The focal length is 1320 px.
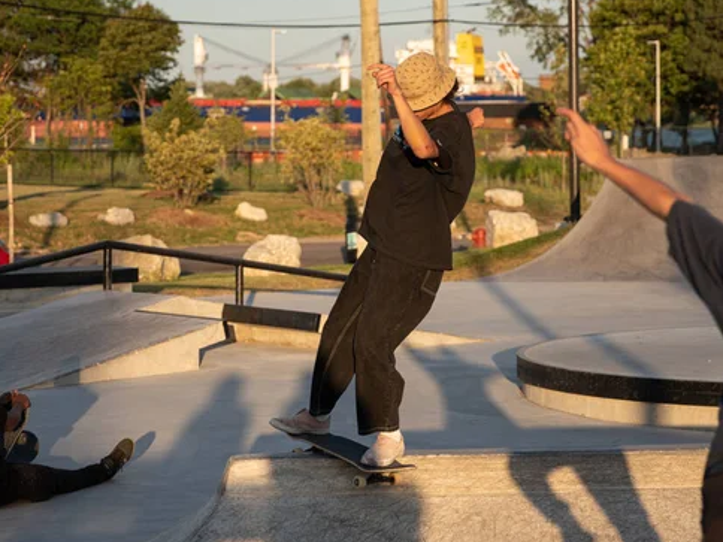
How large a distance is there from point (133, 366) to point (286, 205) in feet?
106

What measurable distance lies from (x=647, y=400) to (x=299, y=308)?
664 centimetres

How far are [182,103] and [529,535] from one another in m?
53.0

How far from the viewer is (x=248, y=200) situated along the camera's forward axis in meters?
42.8

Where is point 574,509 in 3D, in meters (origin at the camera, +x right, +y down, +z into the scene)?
(0.85, 0.95, 5.25)

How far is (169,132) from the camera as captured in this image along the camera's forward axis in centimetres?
4356

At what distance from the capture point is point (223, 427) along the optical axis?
28.3 ft

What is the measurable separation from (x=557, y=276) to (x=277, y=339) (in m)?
6.60

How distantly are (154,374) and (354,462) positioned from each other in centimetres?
542

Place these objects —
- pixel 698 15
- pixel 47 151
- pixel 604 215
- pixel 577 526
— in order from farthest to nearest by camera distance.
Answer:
pixel 698 15, pixel 47 151, pixel 604 215, pixel 577 526

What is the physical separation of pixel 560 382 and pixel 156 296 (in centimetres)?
464

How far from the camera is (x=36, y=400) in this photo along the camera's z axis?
9497mm

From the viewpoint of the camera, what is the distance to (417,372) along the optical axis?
35.5ft

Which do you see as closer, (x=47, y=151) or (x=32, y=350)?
(x=32, y=350)

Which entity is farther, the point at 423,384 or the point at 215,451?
the point at 423,384

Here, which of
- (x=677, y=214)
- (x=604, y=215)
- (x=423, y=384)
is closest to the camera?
(x=677, y=214)

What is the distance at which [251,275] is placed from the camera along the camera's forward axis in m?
22.0

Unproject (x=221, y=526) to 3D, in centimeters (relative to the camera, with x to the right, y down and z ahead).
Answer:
(-54, 99, 514)

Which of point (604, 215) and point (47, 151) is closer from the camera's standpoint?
point (604, 215)

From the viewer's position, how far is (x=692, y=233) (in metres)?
3.16

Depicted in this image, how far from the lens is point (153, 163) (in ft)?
128

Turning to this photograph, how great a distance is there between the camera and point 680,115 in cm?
7847

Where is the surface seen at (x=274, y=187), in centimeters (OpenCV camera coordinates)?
(-317, -304, 4810)
